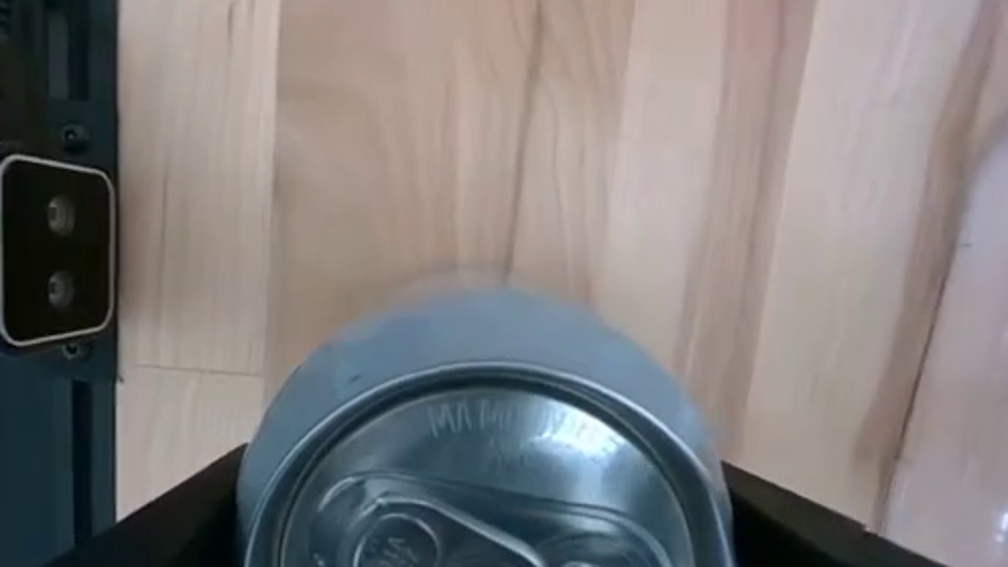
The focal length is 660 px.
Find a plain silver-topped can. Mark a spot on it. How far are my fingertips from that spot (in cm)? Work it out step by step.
Where the fingertips would meet: pixel (474, 466), depth ~ 10.9 cm
Plain silver-topped can: pixel (484, 505), depth ~ 7.3 cm
Ahead = object depth - fingertip depth = 7.3 - 10.9 = -3.6 cm
Right of the fingertips ~ -0.2 cm
Down from the fingertips ~ -0.2 cm
Straight-line distance = sqrt(ahead**2 + right**2 + down**2) = sqrt((-3.6)**2 + (-0.2)**2 + (-0.2)**2) = 3.6 cm
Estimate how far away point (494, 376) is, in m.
0.07
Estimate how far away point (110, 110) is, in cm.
18.2
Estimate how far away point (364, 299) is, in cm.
18.9
